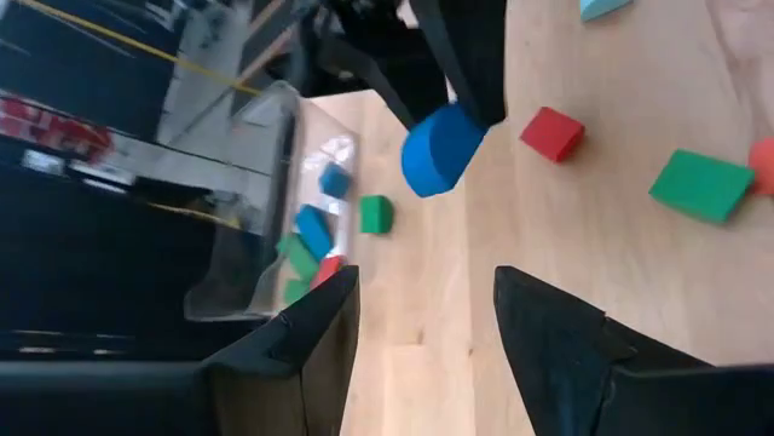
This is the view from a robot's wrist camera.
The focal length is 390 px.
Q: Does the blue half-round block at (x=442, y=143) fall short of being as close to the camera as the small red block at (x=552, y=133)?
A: no
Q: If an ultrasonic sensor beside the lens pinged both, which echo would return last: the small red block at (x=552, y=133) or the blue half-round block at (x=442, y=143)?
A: the small red block
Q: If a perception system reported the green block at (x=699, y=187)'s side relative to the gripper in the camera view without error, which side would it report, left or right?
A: right
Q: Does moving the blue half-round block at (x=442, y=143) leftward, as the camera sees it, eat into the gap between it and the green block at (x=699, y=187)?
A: no
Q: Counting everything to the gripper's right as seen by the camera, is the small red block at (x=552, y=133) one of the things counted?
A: yes
